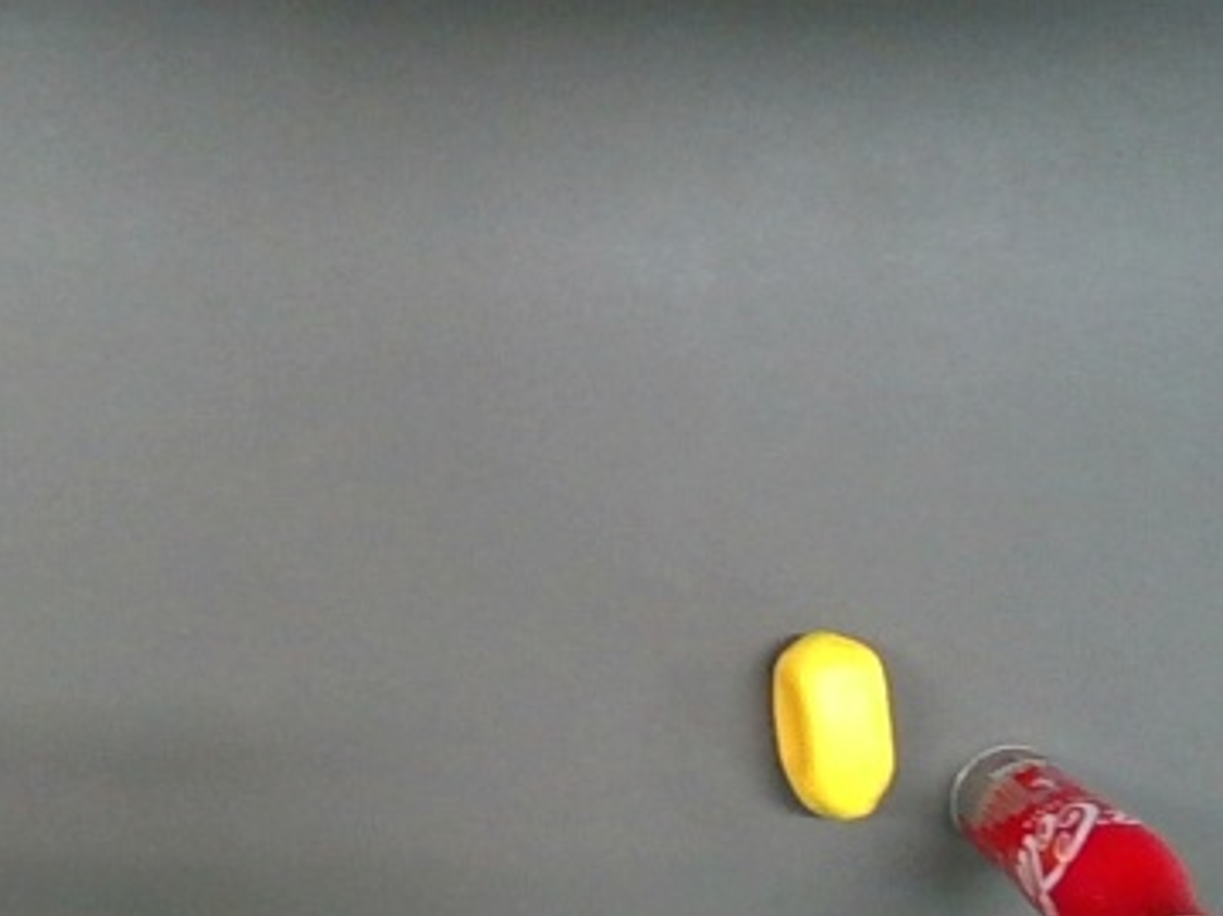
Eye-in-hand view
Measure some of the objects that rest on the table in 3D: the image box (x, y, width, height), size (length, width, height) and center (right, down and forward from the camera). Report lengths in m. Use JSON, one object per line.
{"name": "yellow soap bar", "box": [773, 630, 123, 191], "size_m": [0.075, 0.045, 0.046], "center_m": [0.092, 0.112, 0.574]}

